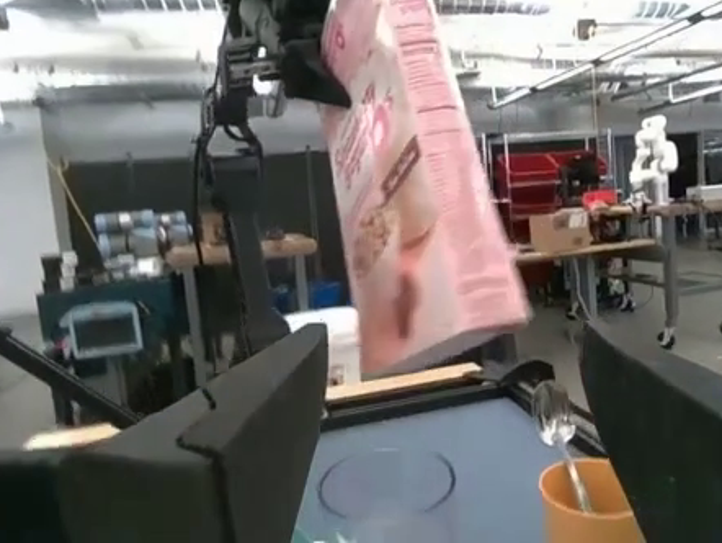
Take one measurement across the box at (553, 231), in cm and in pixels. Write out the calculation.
Real size ≈ 39.1 cm
Opposite edges: (531, 236), (589, 225)
Size in pixels = sqrt((589 - 531)^2 + (236 - 225)^2) = 59 px
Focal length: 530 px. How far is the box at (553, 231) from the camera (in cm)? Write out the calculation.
Distance = focal length * real size / size in pixels = 530 * 39.1 / 59 = 351.2 cm
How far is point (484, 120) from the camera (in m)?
5.51
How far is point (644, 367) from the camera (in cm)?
8.1
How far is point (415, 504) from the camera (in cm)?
34.6
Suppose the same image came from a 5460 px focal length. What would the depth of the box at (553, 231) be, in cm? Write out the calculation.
Distance = focal length * real size / size in pixels = 5460 * 39.1 / 59 = 3618.4 cm
